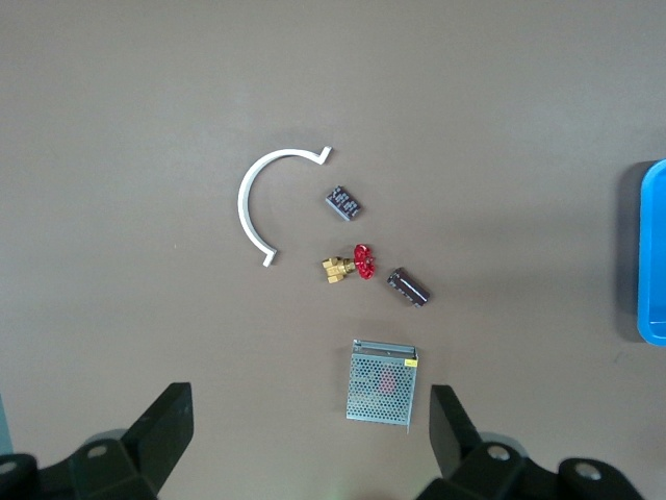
**Question:** Please tell me how far I should go up or down in the tool frame to center on the small red valve wheel. Measure in cm.
**Answer:** Up by 1.7 centimeters.

**Question:** How far does the small red valve wheel sit to either side of the jaws in cm?
**Answer:** Right by 5.0 centimeters.

**Question:** What is the projected distance from the fingertips to the small red valve wheel along the approach direction in cm?
**Answer:** 41.4 centimeters.

